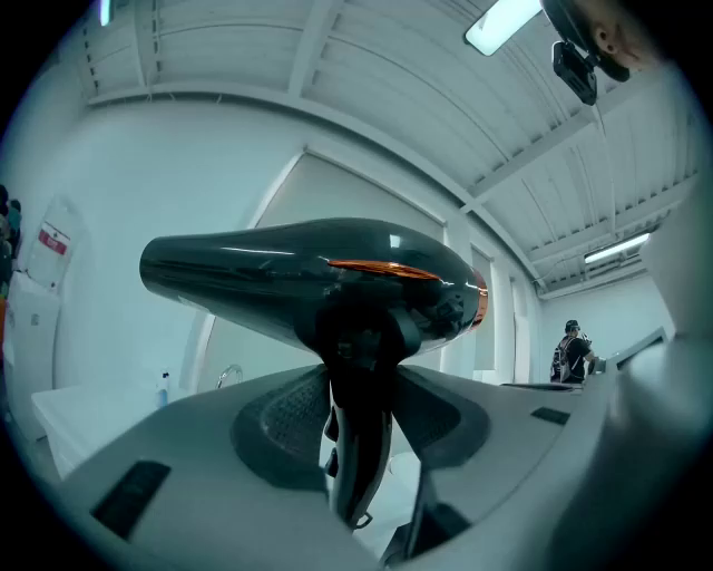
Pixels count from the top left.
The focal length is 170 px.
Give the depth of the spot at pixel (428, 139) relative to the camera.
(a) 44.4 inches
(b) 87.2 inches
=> a
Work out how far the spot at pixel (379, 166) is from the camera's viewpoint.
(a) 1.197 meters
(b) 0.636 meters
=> a
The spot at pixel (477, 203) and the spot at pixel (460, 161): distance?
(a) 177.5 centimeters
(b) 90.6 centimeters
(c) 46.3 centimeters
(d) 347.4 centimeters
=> c
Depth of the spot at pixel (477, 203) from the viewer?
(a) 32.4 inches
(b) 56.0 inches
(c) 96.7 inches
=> b
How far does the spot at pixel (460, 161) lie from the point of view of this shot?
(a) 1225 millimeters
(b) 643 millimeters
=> a
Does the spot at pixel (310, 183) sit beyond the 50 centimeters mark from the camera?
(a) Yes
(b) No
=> a
